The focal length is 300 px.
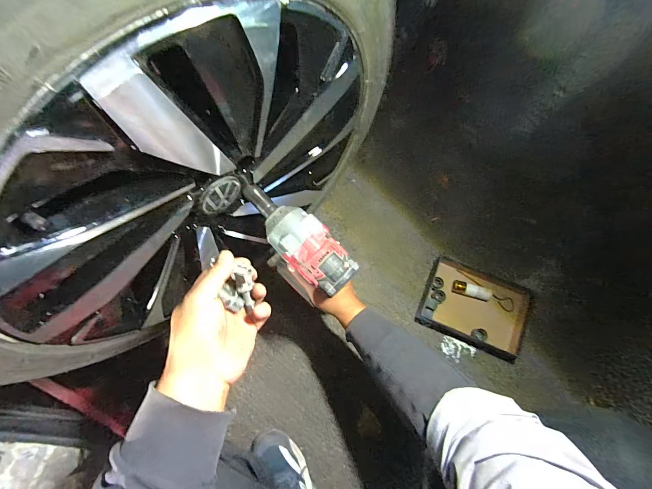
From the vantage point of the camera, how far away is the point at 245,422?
65.0 centimetres

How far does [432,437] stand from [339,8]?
469 millimetres

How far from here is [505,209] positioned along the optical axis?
0.764 meters

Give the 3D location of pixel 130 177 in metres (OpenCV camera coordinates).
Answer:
(-0.187, -0.064, 0.291)

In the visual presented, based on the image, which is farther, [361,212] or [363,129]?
[361,212]

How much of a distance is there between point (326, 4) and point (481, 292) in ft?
2.029

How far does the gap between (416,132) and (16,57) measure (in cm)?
80.5

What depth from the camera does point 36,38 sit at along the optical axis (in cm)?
14.2

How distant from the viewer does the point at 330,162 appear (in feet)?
1.805

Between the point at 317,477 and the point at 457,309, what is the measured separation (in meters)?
0.469

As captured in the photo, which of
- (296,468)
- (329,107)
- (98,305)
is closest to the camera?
(98,305)

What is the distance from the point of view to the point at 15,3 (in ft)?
0.430

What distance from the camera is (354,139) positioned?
1.773ft

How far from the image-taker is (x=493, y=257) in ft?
2.639

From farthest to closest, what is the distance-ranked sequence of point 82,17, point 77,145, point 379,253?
point 379,253
point 77,145
point 82,17

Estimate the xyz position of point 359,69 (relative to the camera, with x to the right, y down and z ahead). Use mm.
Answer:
(42, -220, 383)

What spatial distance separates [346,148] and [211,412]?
44.5 centimetres

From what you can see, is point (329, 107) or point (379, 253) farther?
point (379, 253)

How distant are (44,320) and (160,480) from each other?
19.1 centimetres

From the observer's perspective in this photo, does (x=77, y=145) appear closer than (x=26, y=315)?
Yes

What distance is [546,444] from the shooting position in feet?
0.970

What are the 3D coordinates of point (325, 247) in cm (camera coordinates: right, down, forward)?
(-0.1, 0.4, 43.0)

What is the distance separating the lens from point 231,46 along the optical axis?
0.232 m
